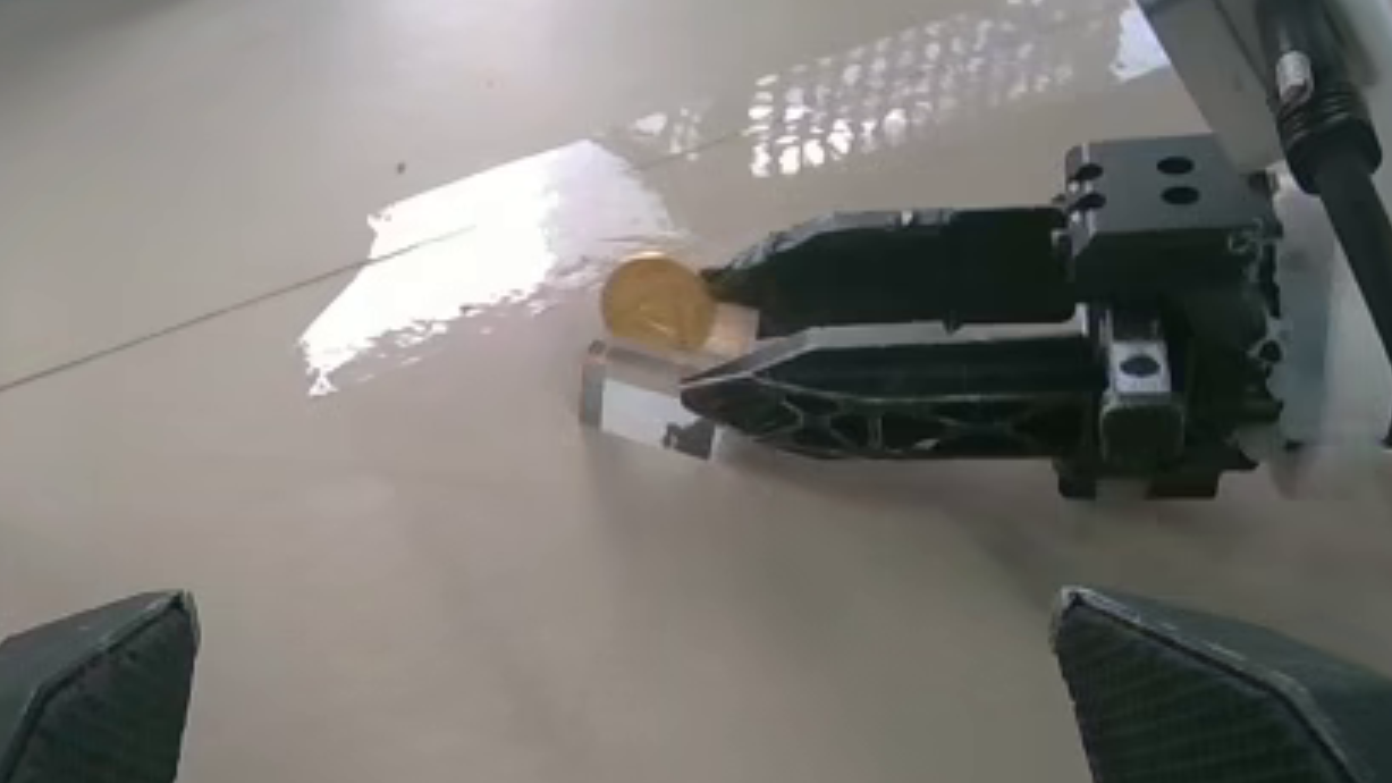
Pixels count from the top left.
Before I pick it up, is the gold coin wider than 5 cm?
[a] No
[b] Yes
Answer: [a]
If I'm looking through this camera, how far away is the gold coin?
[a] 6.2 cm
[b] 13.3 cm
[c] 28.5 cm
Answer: [c]
